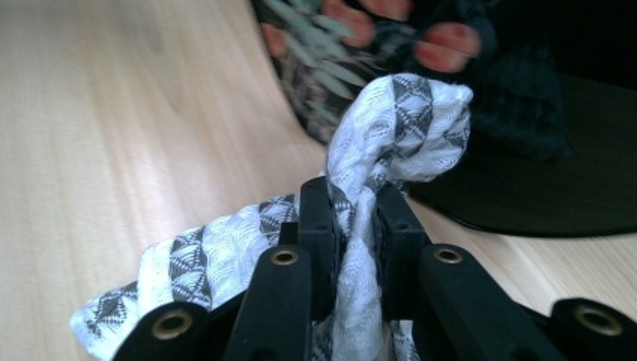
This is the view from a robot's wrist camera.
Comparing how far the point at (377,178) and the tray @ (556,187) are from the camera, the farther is the tray @ (556,187).
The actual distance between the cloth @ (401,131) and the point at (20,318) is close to 18 centimetres.
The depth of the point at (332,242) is 8 centimetres.
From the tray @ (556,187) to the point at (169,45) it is 24 centimetres.
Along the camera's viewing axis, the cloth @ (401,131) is 9 centimetres out.
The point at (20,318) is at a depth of 14 centimetres.
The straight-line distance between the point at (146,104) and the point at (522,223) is 21 centimetres.
